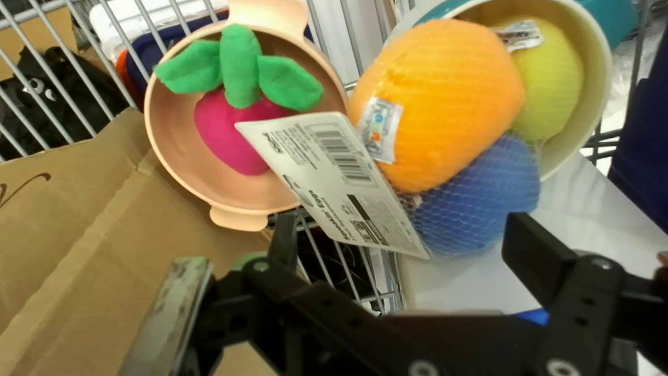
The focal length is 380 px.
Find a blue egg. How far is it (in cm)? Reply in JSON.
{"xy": [475, 198], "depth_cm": 18.7}
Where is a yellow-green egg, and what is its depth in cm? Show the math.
Position in the image: (547, 79)
Edge pixels: (546, 20), (548, 138)
Size in the image = √((548 - 546)² + (138 - 20)²) = 118 px
Physical size ≈ 6.7 cm
Distance from the camera = focal length × physical size / size in the image = 380 × 6.7 / 118 = 21.6 cm
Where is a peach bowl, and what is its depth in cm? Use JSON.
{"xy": [172, 125], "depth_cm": 23.1}
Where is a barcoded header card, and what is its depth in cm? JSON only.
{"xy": [334, 183], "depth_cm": 18.9}
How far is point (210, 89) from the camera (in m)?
0.213
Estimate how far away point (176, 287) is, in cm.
10.2
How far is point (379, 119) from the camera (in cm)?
15.6
